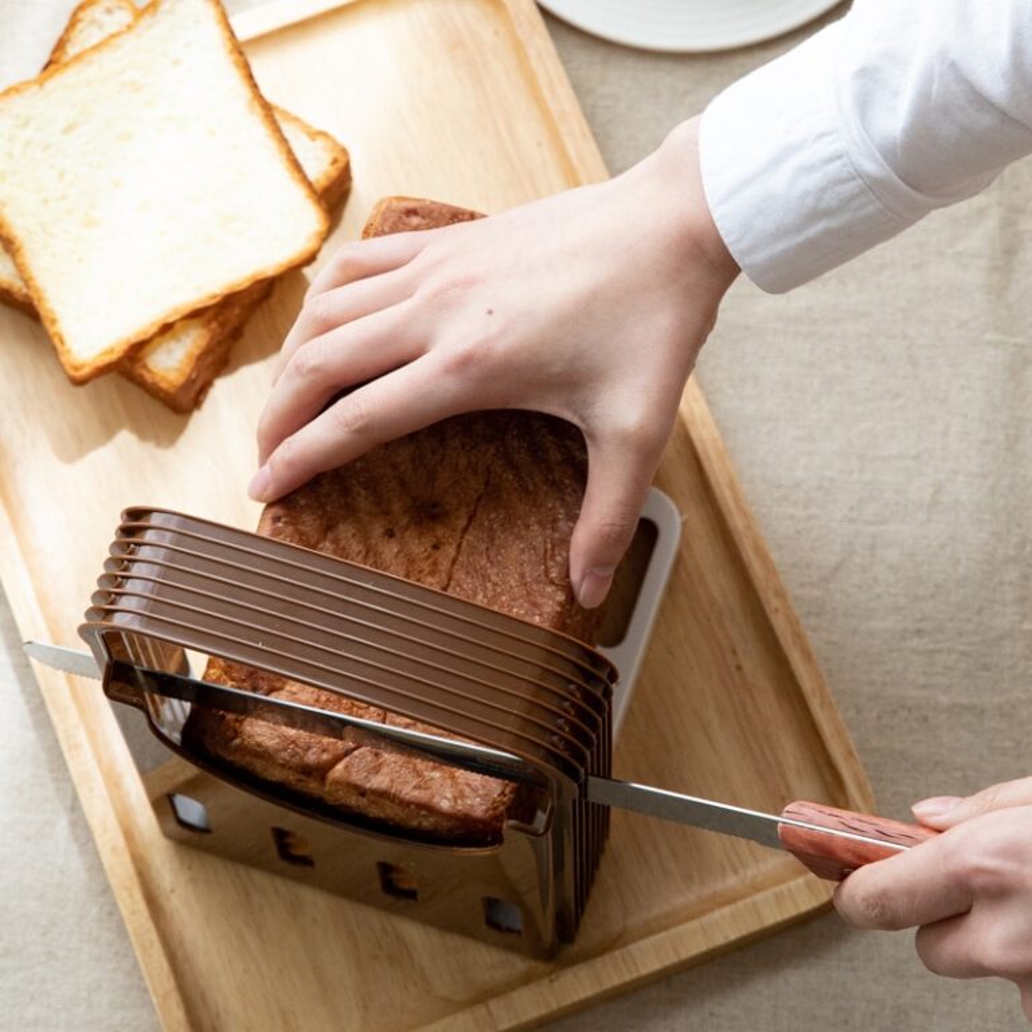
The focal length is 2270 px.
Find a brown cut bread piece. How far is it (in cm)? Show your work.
Position in the image: (442, 542)
Endpoints: (346, 810), (475, 214)
Size in the image = √((475 - 346)² + (810 - 214)²) = 610 px
Real size ≈ 19.1 cm
Distance from the camera = focal length × real size / size in the image = 2270 × 19.1 / 610 = 71.1 cm
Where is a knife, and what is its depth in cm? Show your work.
Position in the image: (769, 829)
Endpoints: (30, 655), (930, 836)
Size in the image = √((930 - 30)² + (836 - 655)²) = 918 px
Real size ≈ 26.1 cm
Distance from the camera = focal length × real size / size in the image = 2270 × 26.1 / 918 = 64.5 cm
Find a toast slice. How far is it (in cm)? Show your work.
Position in the image: (223, 323)
Endpoints: (159, 398), (333, 140)
Size in the image = √((333 - 159)² + (398 - 140)²) = 311 px
Real size ≈ 11.6 cm
Distance from the camera = focal length × real size / size in the image = 2270 × 11.6 / 311 = 84.7 cm
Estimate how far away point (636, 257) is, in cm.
70.2
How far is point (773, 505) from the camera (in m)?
0.889
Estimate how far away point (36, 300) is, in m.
0.850
